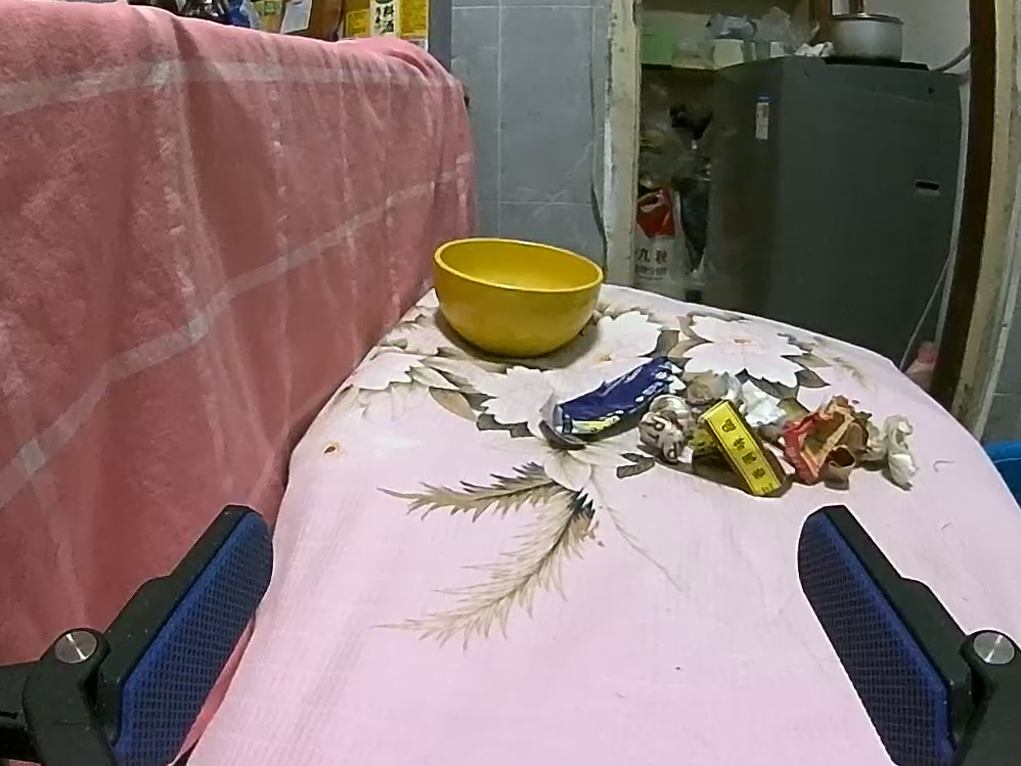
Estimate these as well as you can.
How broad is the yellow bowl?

12.0 cm.

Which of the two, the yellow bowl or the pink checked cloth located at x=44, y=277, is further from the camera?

The yellow bowl.

